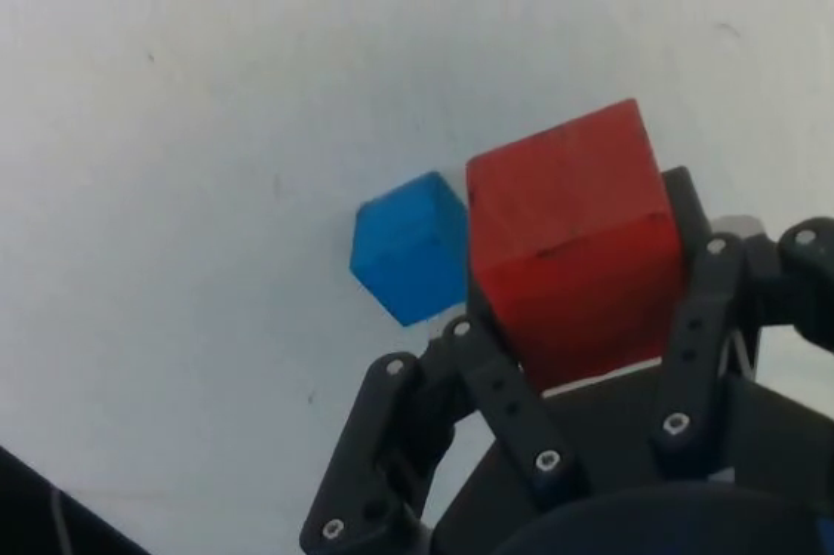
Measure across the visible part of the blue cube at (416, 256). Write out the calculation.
Actual size ≈ 6.6 cm
Endpoints: (385, 194), (443, 309)
Apparent size = sqrt((443 - 385)^2 + (309 - 194)^2) = 129 px
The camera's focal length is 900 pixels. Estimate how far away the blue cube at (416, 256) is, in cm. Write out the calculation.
Distance = focal length * actual size / apparent size = 900 * 6.6 / 129 = 46.0 cm
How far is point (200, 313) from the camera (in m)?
0.535
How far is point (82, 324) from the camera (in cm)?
54.4
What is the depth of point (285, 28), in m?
0.401
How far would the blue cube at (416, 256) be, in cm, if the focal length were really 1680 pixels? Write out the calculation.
Distance = focal length * actual size / apparent size = 1680 * 6.6 / 129 = 86.0 cm
